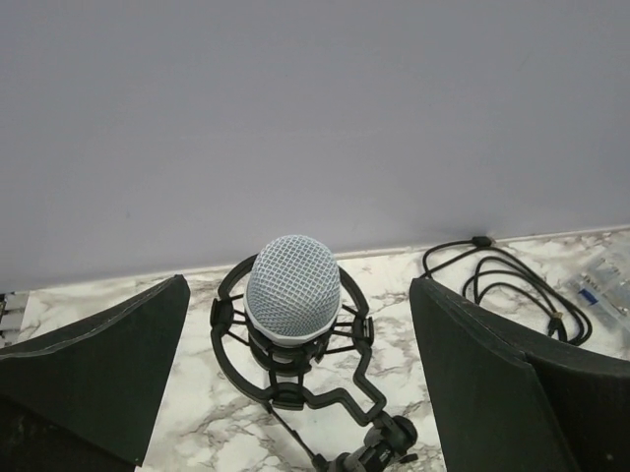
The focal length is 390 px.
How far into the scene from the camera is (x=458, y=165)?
512mm

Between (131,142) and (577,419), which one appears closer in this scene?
(577,419)

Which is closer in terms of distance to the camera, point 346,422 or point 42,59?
point 42,59

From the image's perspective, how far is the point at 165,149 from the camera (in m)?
0.400

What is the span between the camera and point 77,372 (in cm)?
8.0

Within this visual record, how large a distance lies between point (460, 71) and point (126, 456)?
1.375 feet

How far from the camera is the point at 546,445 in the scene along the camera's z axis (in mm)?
65

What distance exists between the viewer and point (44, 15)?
28.1 cm

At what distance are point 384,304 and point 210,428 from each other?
29.0cm

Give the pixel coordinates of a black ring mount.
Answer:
[355,335]

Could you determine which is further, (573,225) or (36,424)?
(573,225)

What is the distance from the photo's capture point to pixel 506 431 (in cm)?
7.6

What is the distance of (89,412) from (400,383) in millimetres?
482

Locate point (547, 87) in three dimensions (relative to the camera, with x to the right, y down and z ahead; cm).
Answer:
(26.0, -17.4, 43.1)

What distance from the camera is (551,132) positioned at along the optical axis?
19.42 inches

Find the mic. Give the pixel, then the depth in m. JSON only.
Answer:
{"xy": [291, 287], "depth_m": 0.166}

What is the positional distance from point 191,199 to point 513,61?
0.385m

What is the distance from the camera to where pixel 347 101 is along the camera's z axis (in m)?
0.395

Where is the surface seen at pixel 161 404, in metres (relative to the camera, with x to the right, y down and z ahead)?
(-0.188, 0.198, 0.461)
